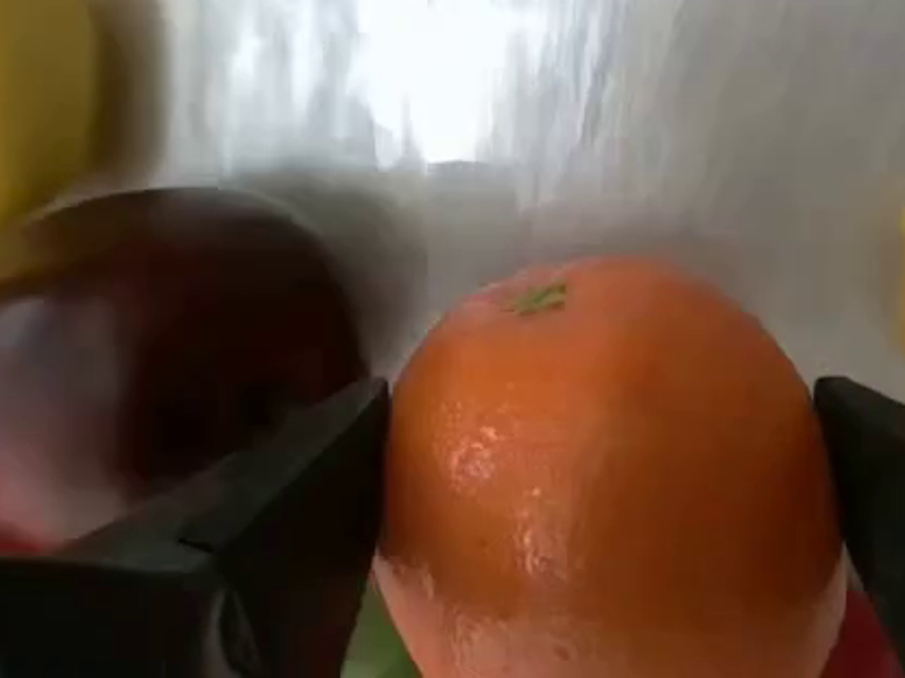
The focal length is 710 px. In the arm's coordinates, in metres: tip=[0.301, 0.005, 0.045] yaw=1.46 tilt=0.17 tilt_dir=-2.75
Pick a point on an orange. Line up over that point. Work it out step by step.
Orange: at (596, 463)
Going straight down, the gripper lands at: (604, 416)
Offset right in the image ≈ -0.001 m
Offset up in the image ≈ 0.006 m (as if seen from straight overhead; perspective puts the point's pixel below the landing spot)
Image right, in the arm's axes = (cos(yaw), sin(yaw)) = (cos(1.46), sin(1.46)) = (0.111, 0.994)
Image up, in the arm's axes = (-sin(yaw), cos(yaw)) = (-0.994, 0.111)
Move = offset right × image right + offset up × image up = -0.001 × (0.111, 0.994) + 0.006 × (-0.994, 0.111) = (-0.006, 0.000) m
Goal = tip + move = (0.301, 0.005) + (-0.006, 0.000) = (0.295, 0.005) m
Length of the move = √((-0.006)² + 0.000²) = 0.006 m
Lined up before the move (within 0.02 m)? 0.006 < 0.02, so yes
